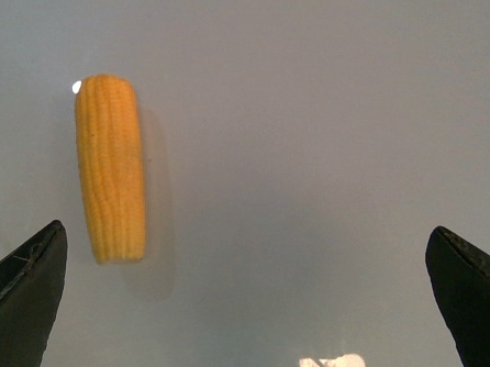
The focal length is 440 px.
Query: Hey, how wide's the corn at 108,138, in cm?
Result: about 4.7 centimeters
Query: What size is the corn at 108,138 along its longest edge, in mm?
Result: about 150 millimeters
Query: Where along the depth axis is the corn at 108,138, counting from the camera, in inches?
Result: about 13.1 inches
